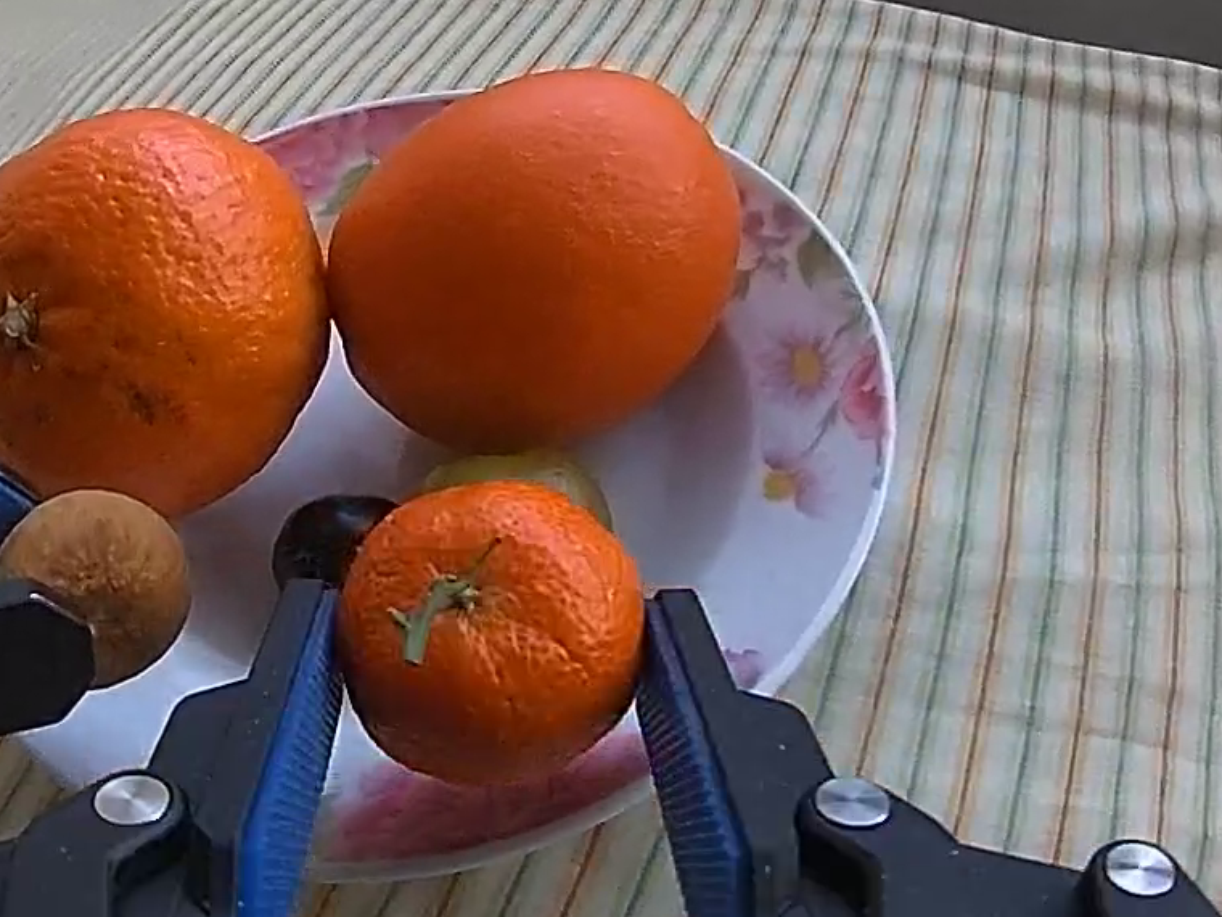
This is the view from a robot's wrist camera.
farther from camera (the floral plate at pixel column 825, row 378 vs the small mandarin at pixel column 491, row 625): The floral plate
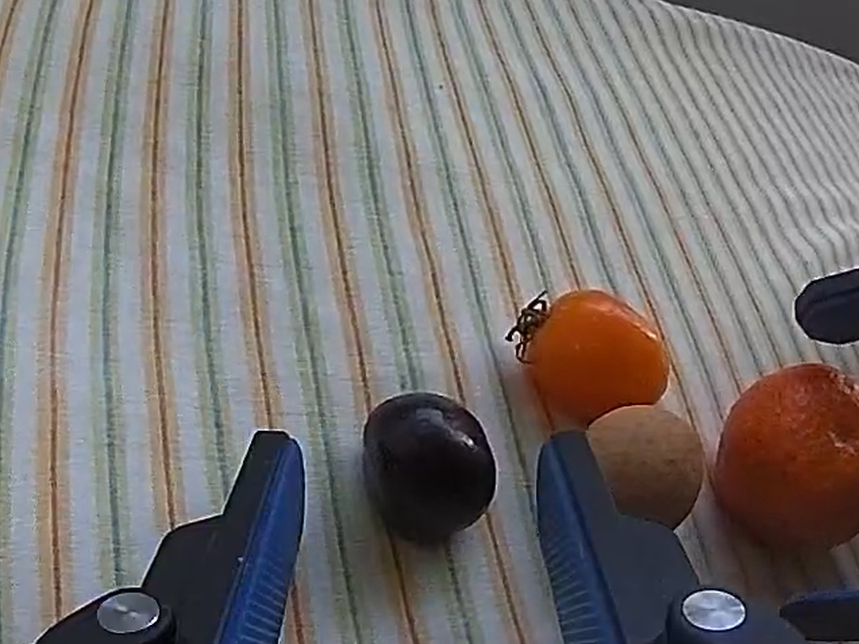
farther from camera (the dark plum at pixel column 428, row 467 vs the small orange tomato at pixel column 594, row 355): The small orange tomato
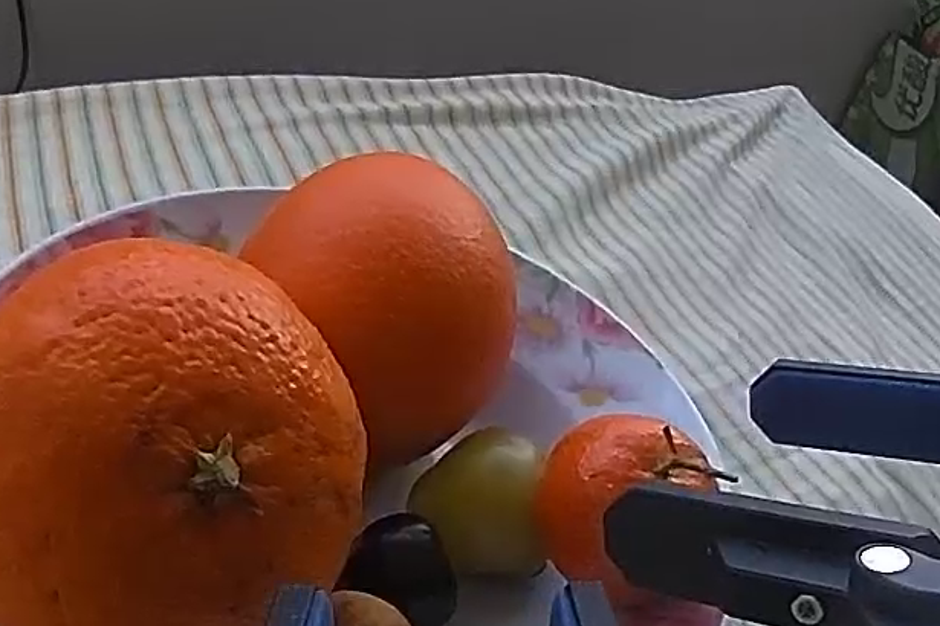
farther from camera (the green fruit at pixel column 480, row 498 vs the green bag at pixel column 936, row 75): The green bag
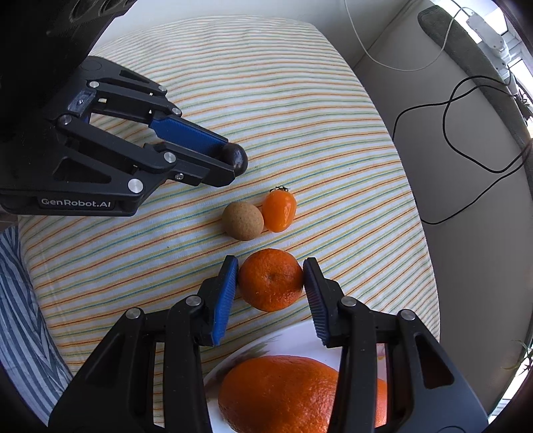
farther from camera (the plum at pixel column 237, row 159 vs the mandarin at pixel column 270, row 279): The plum
